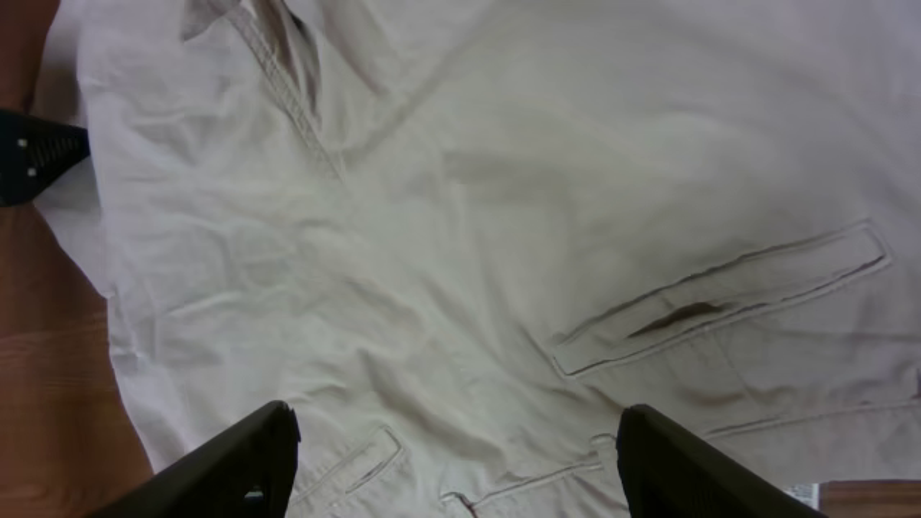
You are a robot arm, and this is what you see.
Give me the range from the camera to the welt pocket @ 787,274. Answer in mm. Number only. 215
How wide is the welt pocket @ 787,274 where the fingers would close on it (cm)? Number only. 2.8
